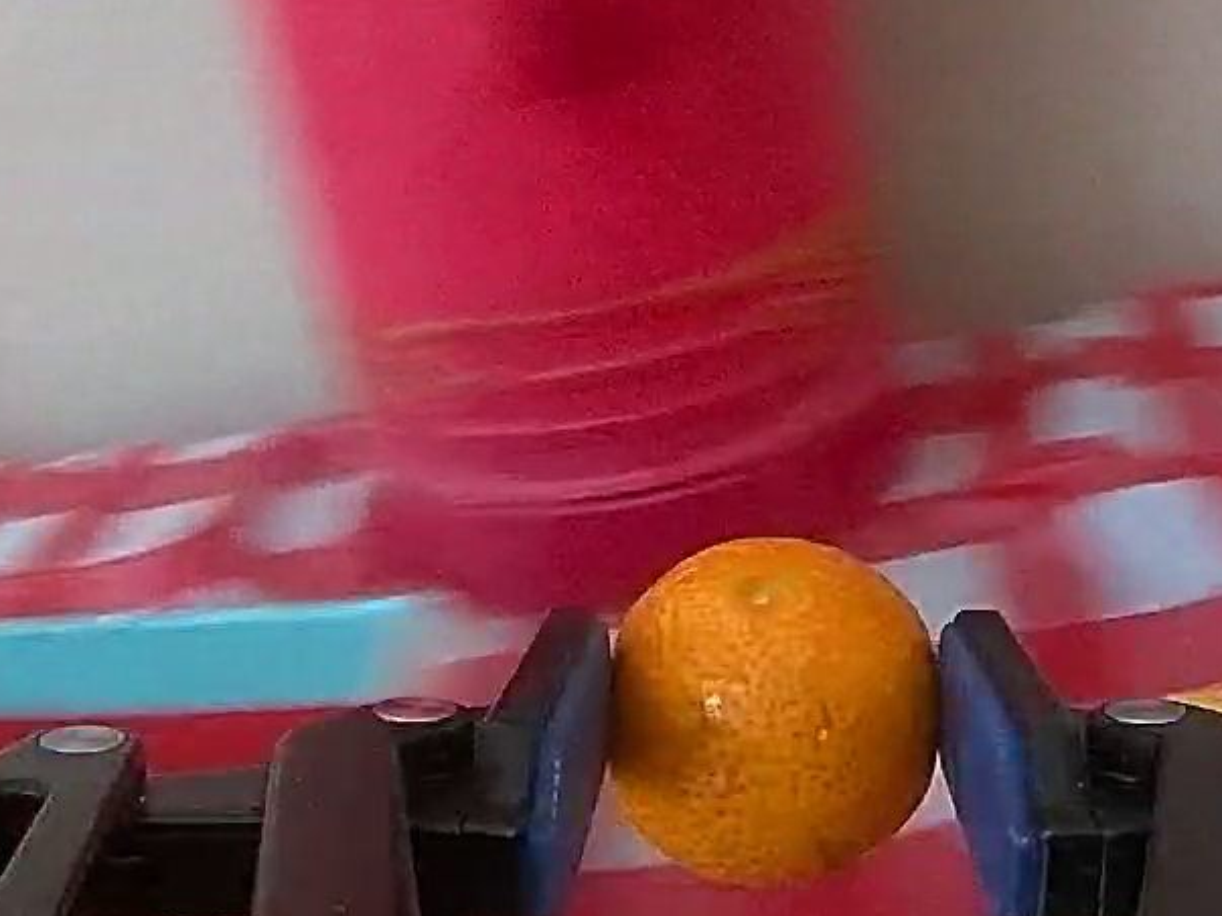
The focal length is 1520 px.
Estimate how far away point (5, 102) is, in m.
0.457
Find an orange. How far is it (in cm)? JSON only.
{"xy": [773, 688], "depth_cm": 12.7}
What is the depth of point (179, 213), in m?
0.470
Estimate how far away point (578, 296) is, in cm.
31.6
